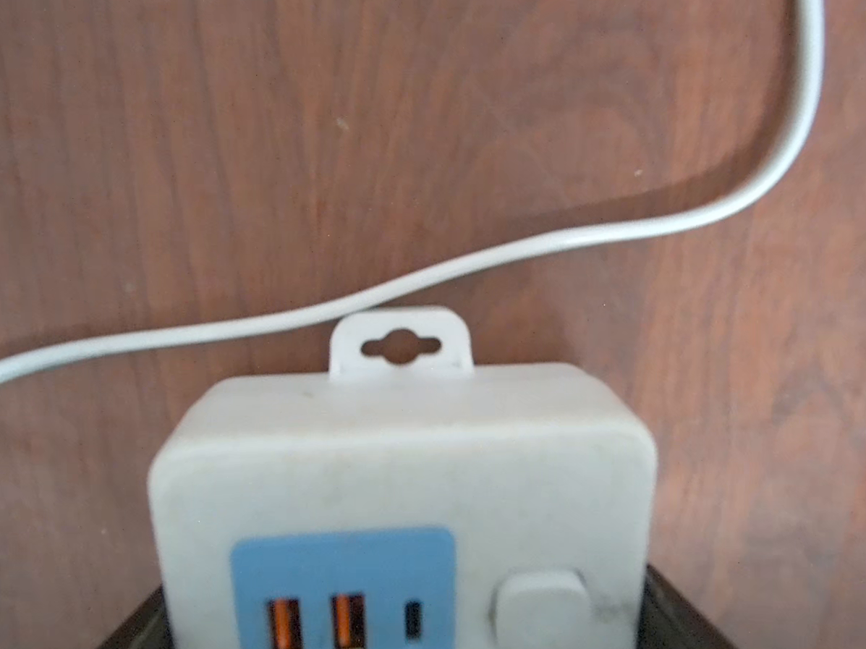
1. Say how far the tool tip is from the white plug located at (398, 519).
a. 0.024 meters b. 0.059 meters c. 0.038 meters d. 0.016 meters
c. 0.038 meters
